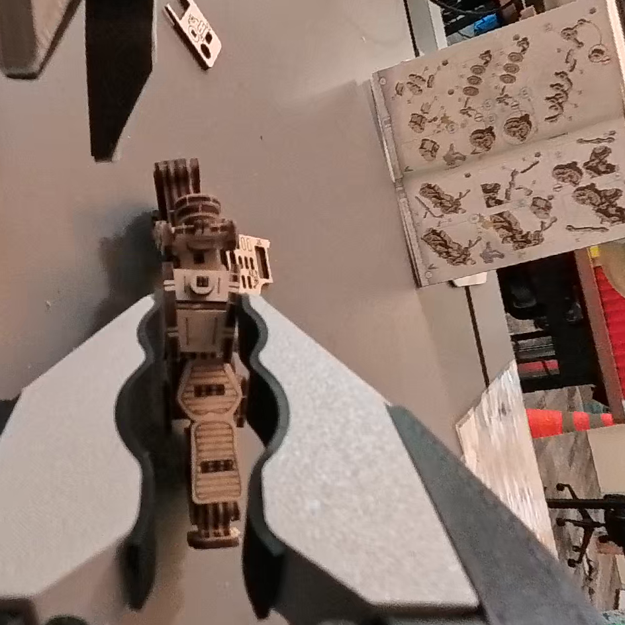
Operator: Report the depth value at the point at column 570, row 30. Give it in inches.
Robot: 18 in
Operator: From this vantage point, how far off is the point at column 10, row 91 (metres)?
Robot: 0.15 m
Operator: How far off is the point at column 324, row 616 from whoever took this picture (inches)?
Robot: 3 in
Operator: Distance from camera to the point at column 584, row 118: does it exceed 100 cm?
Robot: no
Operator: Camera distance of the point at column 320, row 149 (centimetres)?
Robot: 35 cm
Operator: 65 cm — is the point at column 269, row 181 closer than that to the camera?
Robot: yes
